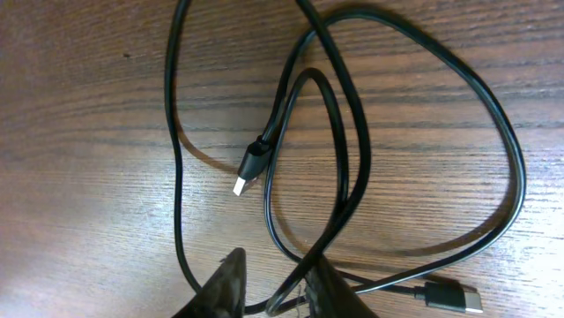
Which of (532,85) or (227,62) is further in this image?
(227,62)

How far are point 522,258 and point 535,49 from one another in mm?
83

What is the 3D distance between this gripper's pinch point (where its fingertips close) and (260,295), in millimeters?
107

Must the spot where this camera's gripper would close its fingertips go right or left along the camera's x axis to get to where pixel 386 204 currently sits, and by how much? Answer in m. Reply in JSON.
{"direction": "right", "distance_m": 0.048}

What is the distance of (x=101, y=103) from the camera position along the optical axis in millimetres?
161

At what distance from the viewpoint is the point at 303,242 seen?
153 millimetres

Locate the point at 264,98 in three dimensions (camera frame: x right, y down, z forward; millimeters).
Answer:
(-6, -26, 125)

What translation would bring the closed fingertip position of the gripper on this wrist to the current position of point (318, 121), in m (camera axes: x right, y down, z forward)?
(0.017, -0.050, 0.026)

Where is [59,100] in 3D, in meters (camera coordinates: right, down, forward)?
(-0.134, -0.035, 0.172)

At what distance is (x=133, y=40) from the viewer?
13.6 centimetres

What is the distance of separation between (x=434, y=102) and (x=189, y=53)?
0.10 meters

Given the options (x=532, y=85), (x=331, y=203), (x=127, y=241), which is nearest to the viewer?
(x=532, y=85)

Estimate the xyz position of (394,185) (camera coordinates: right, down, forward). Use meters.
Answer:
(0.049, 0.012, 0.122)

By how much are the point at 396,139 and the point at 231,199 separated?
9.1 centimetres

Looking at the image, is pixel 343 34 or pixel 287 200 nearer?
pixel 343 34

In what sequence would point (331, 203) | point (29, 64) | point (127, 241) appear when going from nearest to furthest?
point (331, 203), point (29, 64), point (127, 241)

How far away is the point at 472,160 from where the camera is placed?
0.11m

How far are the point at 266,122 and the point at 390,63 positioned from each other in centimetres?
5.6

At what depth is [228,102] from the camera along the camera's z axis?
0.13 m

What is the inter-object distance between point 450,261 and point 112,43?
7.46 inches

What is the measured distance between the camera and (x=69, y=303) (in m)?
0.31

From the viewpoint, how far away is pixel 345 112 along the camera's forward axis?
11.6 cm

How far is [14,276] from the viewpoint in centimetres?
32.7

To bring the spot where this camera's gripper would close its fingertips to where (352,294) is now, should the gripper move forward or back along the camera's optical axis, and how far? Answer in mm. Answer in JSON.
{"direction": "back", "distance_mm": 31}

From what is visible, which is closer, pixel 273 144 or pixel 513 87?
pixel 513 87

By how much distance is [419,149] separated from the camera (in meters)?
0.11
